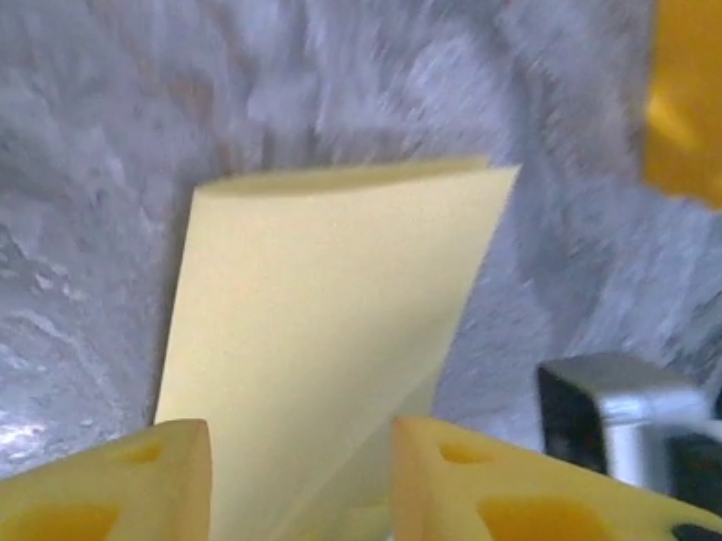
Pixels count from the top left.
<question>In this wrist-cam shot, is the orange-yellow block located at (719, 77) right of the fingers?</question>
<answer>yes</answer>
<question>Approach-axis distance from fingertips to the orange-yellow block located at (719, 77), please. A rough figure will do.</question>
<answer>15 cm</answer>
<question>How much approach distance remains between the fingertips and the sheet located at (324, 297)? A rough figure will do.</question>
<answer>6 cm</answer>
